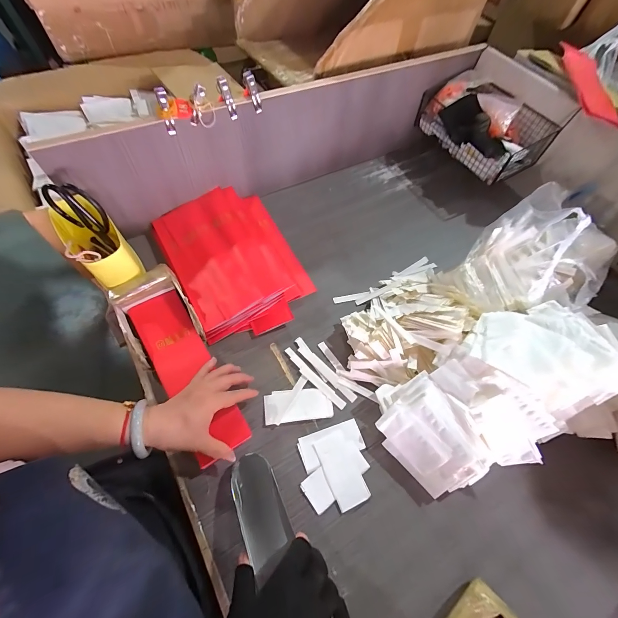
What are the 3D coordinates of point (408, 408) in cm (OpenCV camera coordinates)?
(14.1, 14.2, 40.6)

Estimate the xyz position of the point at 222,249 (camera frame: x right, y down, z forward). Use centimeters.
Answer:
(-15.8, -10.8, 52.1)

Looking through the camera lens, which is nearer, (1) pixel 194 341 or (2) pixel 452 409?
(2) pixel 452 409

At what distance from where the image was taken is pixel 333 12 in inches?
30.56

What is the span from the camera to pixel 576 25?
4.064 feet

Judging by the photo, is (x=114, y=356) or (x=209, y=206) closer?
(x=209, y=206)

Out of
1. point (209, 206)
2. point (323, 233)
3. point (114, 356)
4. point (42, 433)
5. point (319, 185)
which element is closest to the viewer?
point (42, 433)

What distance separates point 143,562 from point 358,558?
26.9 cm

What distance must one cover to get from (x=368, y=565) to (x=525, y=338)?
0.368 m

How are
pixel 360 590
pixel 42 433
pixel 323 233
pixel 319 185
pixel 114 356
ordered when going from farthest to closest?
1. pixel 114 356
2. pixel 319 185
3. pixel 323 233
4. pixel 360 590
5. pixel 42 433

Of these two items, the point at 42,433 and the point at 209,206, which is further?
the point at 209,206

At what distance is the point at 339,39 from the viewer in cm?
53.7

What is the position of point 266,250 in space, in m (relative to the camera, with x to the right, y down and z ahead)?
(-0.079, -0.110, 0.536)

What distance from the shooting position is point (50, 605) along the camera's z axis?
6.86 inches

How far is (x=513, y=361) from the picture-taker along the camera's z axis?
38.0 centimetres

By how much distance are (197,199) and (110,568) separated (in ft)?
1.848

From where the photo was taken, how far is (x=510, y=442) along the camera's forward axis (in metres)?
0.374

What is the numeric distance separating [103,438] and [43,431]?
5.6cm

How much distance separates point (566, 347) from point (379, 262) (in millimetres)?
329

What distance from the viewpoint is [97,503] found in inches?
9.50

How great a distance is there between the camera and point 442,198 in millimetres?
712

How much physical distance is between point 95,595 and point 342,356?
383mm

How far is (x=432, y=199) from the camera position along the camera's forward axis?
2.363 feet
